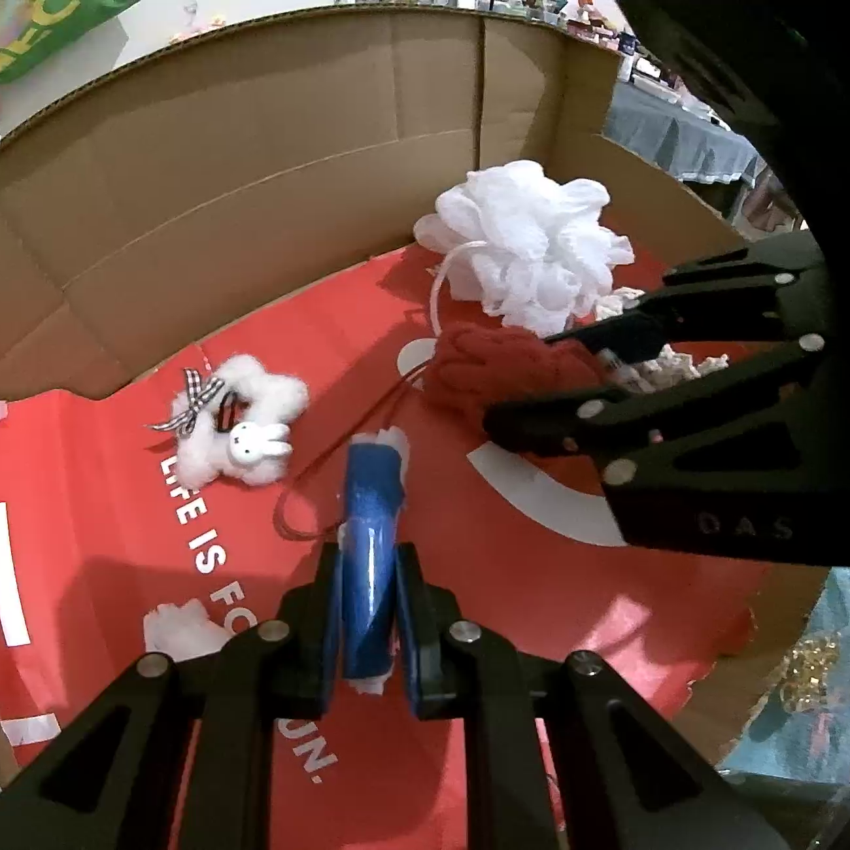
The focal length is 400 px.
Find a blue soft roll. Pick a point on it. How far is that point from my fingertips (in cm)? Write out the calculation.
Where the fingertips would meet: pixel (366, 558), depth ≈ 13.1 cm
Blue soft roll: pixel (368, 524), depth ≈ 11.3 cm
Ahead = object depth − fingertip depth = 11.3 − 13.1 = -1.8 cm
Right of the fingertips ≈ 0.1 cm
Down from the fingertips ≈ -1.5 cm
Distance = √(ahead² + right² + down²) = √((-1.8)² + 0.1² + (-1.5)²) = 2.3 cm
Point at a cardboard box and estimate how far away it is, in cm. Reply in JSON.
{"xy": [210, 197], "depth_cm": 12.8}
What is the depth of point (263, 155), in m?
0.124
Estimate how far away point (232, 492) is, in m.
0.151
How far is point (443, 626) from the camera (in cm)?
8.1
